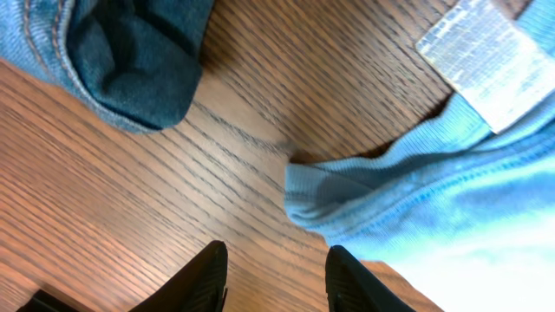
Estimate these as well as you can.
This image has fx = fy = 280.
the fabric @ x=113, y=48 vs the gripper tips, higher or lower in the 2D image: Higher.
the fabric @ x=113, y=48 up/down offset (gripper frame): Up by 65 mm.
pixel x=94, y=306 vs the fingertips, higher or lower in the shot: Lower.
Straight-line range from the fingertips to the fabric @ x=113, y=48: 80 mm.
